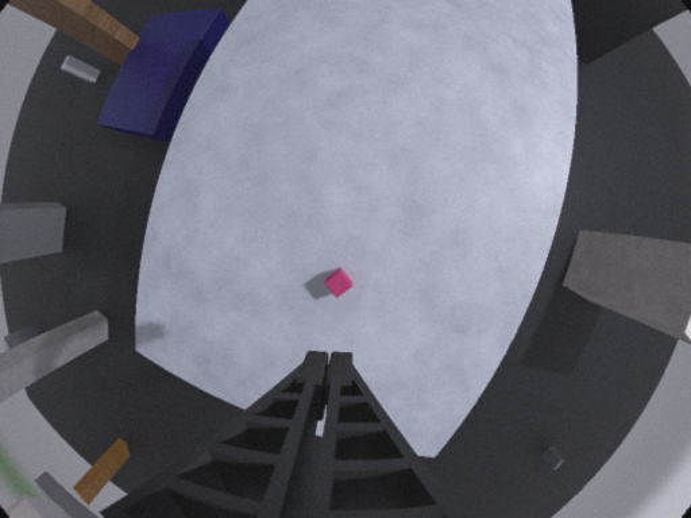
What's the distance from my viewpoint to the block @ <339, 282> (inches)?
11.4
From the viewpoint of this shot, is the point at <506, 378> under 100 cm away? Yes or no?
No
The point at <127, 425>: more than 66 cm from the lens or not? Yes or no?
Yes
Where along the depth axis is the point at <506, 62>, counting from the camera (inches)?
10.3
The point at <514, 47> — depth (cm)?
25.6
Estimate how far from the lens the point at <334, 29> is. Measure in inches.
10.4
